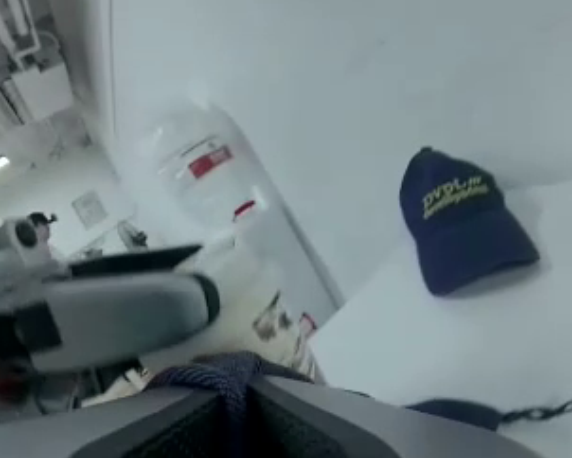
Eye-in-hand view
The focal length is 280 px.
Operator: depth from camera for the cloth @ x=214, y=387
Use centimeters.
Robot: Roughly 8.9 cm.
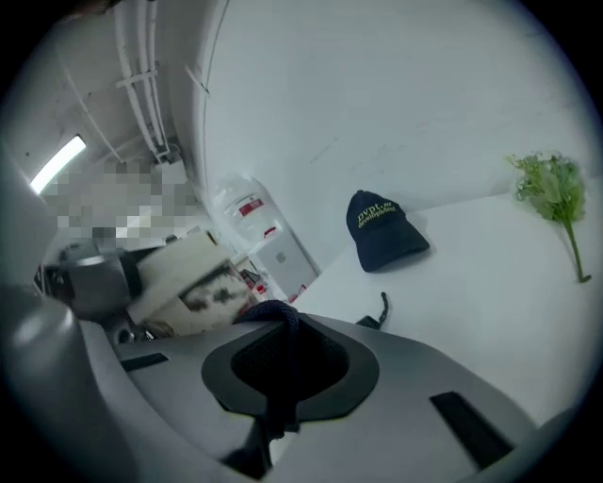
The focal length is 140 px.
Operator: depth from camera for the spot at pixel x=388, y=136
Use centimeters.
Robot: Roughly 29.3 cm.
